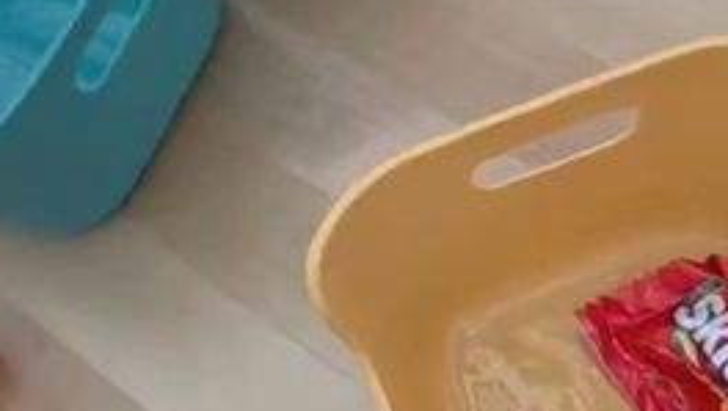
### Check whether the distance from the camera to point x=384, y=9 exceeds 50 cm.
No.

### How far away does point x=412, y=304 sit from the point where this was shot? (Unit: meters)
0.258 m.

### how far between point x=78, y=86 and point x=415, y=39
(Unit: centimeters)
11.8 cm.

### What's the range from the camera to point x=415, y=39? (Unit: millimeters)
337 mm.

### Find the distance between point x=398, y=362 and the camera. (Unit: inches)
9.8 in.

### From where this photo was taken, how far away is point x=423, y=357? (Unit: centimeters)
26.7 cm.

